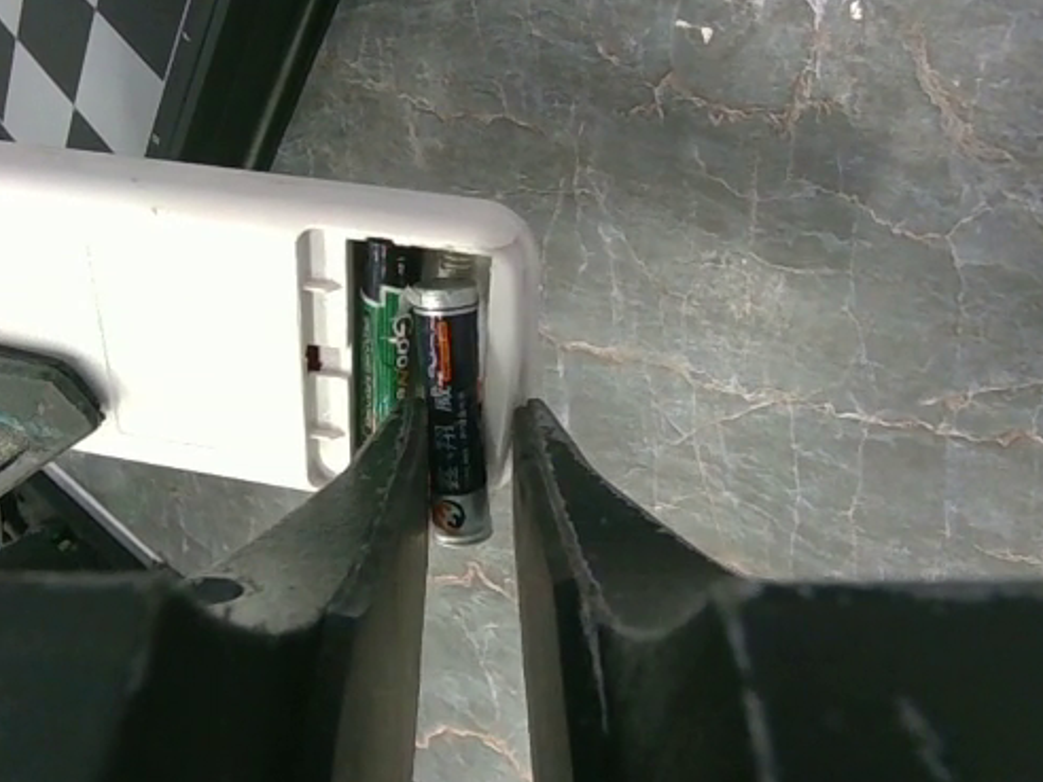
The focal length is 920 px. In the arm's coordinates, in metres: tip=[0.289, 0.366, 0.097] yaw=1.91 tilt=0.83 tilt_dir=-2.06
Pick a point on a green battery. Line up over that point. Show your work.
Green battery: pixel (389, 261)
Where the gripper would land: (696, 291)
Offset right in the image: about -0.006 m
Offset up in the image: about 0.027 m
Image right, in the arm's axes = (cos(yaw), sin(yaw)) = (cos(1.91), sin(1.91)) = (-0.333, 0.943)
Image up, in the arm's axes = (-sin(yaw), cos(yaw)) = (-0.943, -0.333)
Move = offset right * image right + offset up * image up = -0.006 * (-0.333, 0.943) + 0.027 * (-0.943, -0.333) = (-0.023, -0.015) m
Goal = tip + move = (0.289, 0.366) + (-0.023, -0.015) = (0.266, 0.351) m
Distance to move = sqrt((-0.023)^2 + (-0.015)^2) = 0.027 m
Lined up already (within 0.02 m)? 0.027 >= 0.02, so no
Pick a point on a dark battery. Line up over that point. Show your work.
Dark battery: pixel (444, 299)
Where the gripper would land: (696, 291)
Offset right in the image: about 0.003 m
Offset up in the image: about 0.022 m
Image right, in the arm's axes = (cos(yaw), sin(yaw)) = (cos(1.91), sin(1.91)) = (-0.333, 0.943)
Image up, in the arm's axes = (-sin(yaw), cos(yaw)) = (-0.943, -0.333)
Move = offset right * image right + offset up * image up = 0.003 * (-0.333, 0.943) + 0.022 * (-0.943, -0.333) = (-0.022, -0.004) m
Goal = tip + move = (0.289, 0.366) + (-0.022, -0.004) = (0.267, 0.362) m
Distance to move = sqrt((-0.022)^2 + (-0.004)^2) = 0.022 m
Lined up already (within 0.02 m)? 0.022 >= 0.02, so no
